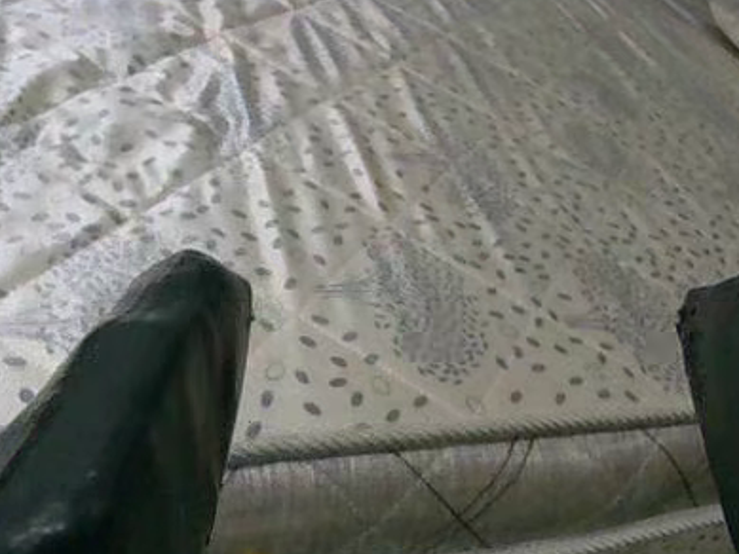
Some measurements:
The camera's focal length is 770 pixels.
which of the point at 722,120 and the point at 363,65 does the camera see from farther away
Reply in plain English.
Answer:
The farther one is the point at 722,120.
what is distance of the point at 392,50 to the camera
Reply in plain English.
Answer:
It's 24.8 inches away.
What depth does the camera see the point at 352,166 at? Reply in plain English.
Answer:
That's 19.2 inches.
Give me the range from the camera to the point at 635,188. Reply in plain English.
Answer:
About 23.3 inches.
What is the direct line distance between the point at 435,73 and the point at 23,50? Reply in plain English.
Answer:
Approximately 12.0 inches.
What's the depth to the point at 23,50? Reply in plain English.
Answer:
Approximately 18.5 inches.
Could you work out the distance between the point at 635,188 and the point at 363,65? Reply in plain English.
Answer:
roughly 9.2 inches
Estimate depth: the point at 435,73. Reply in plain English.
Answer:
The point at 435,73 sits about 24.5 inches away.
